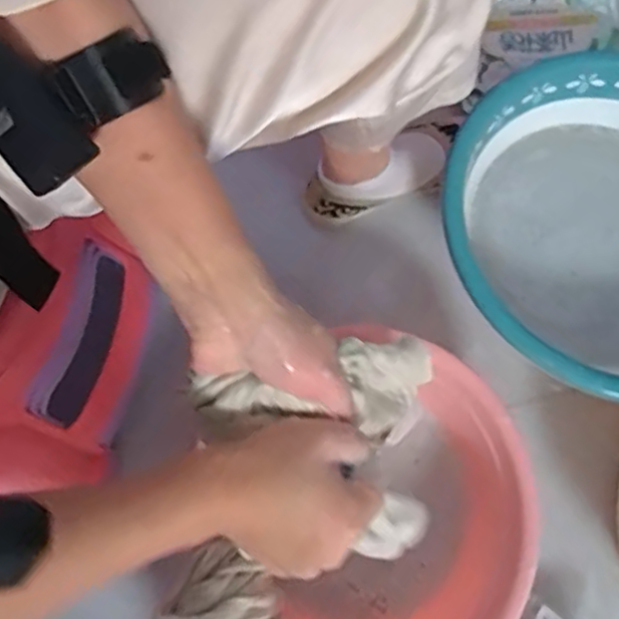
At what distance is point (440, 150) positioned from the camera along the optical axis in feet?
2.48

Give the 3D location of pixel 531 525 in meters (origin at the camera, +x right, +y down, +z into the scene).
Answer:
(0.193, 0.177, 0.601)

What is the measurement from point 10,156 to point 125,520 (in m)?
0.18

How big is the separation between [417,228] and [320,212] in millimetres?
116

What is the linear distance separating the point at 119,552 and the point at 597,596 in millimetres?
556

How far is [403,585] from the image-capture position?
0.69 m

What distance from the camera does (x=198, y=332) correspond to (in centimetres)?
37.1

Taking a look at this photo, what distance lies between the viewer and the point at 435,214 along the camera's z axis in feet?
2.50

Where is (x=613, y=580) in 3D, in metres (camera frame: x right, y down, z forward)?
(0.309, 0.263, 0.709)

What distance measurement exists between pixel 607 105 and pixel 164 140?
60.2 centimetres

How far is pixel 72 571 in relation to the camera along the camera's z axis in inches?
12.72

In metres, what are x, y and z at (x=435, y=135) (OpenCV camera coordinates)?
(0.152, -0.214, 0.761)

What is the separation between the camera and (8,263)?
42.6 cm

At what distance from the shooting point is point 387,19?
340 mm

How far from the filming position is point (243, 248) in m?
0.36

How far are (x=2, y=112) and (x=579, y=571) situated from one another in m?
0.69

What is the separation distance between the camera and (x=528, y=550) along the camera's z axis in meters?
0.60
